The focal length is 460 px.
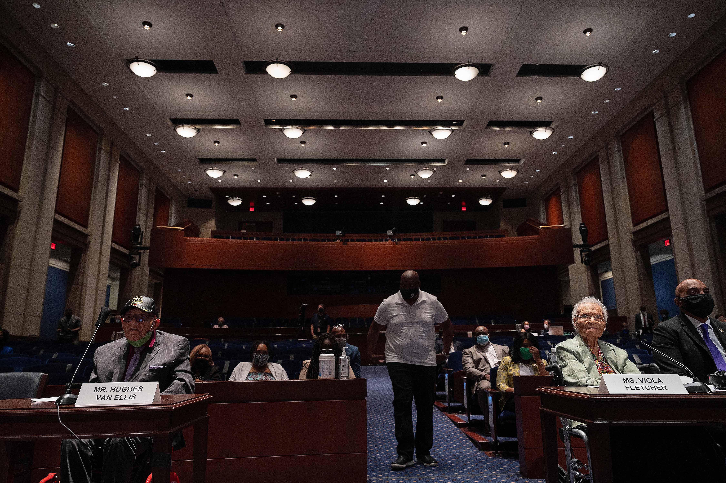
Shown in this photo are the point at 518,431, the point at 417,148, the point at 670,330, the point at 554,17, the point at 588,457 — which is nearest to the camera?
the point at 588,457

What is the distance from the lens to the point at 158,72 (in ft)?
34.3

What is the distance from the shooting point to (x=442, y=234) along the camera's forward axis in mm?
16750

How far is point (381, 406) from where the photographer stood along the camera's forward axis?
639 cm

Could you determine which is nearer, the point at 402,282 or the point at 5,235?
the point at 402,282

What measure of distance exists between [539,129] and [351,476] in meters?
11.7

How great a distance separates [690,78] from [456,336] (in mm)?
7897

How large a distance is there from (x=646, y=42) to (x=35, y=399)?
11.7 metres

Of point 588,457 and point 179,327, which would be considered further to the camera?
point 179,327

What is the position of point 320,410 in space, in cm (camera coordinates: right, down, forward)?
(-29, 117, 317)

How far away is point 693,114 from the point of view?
32.4ft

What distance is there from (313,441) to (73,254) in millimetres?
11108

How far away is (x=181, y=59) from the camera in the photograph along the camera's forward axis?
10.4 metres

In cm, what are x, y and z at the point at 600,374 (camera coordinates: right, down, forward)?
(135, 75, 261)

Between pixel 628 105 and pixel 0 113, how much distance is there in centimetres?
1424

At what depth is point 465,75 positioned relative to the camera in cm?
973

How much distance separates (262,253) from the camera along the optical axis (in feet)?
51.5

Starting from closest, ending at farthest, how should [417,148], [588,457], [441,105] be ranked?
[588,457] → [441,105] → [417,148]

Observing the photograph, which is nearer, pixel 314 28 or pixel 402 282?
pixel 402 282

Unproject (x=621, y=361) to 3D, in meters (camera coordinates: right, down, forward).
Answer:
(1.54, 0.71, 2.73)

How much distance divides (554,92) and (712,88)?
327cm

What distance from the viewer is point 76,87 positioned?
438 inches

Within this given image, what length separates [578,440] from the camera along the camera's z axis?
3258 millimetres
